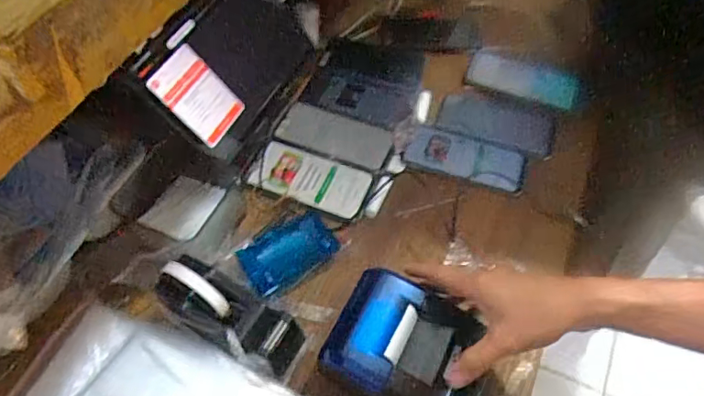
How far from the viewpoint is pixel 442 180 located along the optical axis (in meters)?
0.675

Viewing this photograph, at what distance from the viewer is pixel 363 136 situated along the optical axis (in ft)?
2.374

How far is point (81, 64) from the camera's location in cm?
30.4

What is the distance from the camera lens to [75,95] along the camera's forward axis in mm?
305

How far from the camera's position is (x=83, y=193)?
57.5 cm

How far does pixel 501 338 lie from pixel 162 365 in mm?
328

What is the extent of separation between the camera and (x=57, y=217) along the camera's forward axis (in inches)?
22.12

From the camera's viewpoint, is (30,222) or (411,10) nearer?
(30,222)

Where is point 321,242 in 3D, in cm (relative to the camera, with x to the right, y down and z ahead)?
(-3.7, 5.4, 62.6)

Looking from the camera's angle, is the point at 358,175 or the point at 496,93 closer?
the point at 358,175

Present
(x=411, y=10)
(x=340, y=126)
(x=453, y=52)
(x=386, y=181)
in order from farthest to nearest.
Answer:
(x=411, y=10), (x=453, y=52), (x=340, y=126), (x=386, y=181)

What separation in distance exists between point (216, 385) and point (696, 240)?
1.399 metres

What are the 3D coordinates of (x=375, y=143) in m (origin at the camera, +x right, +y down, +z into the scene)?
(0.032, -0.076, 0.714)

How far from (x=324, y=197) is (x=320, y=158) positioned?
6.0cm

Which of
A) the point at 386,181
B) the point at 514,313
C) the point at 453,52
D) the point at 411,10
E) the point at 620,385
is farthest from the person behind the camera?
the point at 620,385

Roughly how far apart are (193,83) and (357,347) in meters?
0.363

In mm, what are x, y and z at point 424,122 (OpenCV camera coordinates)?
(103, -107, 728)

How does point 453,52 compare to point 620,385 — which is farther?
point 620,385

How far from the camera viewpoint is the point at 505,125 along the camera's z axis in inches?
28.95

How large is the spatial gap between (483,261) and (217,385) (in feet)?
1.071

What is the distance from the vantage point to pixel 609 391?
1242mm

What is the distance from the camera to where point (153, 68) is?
578mm

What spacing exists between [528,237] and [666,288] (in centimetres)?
25.4
